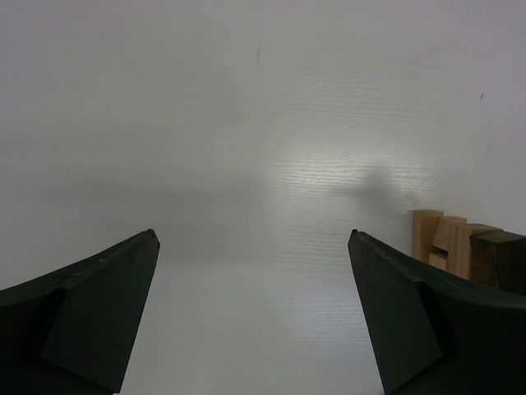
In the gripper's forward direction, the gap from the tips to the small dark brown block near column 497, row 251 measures 4.2 cm.
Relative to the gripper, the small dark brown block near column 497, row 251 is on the right.
